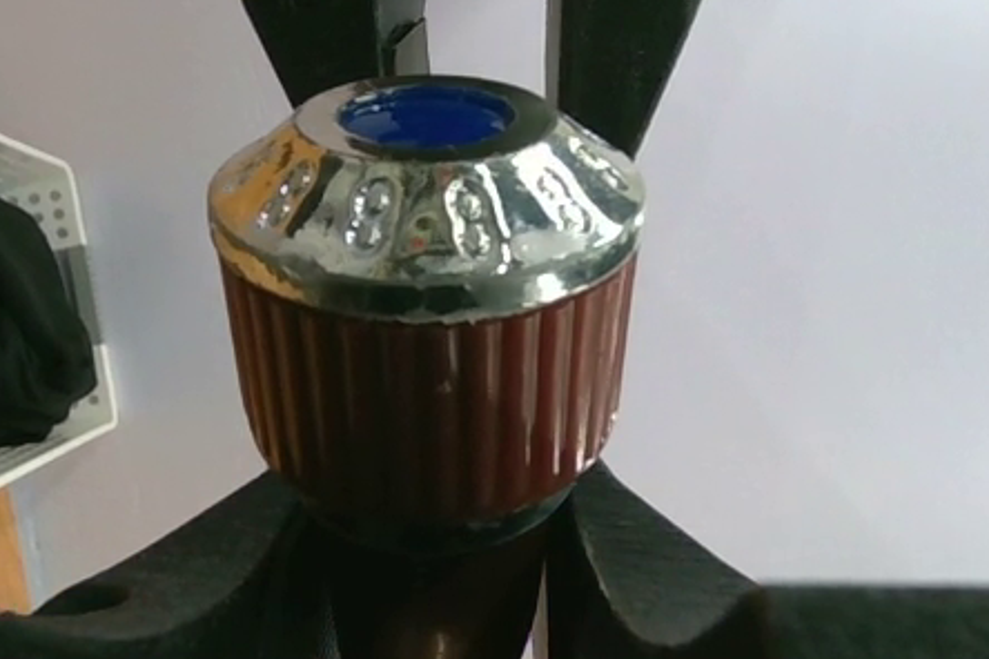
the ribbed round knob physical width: 33 mm
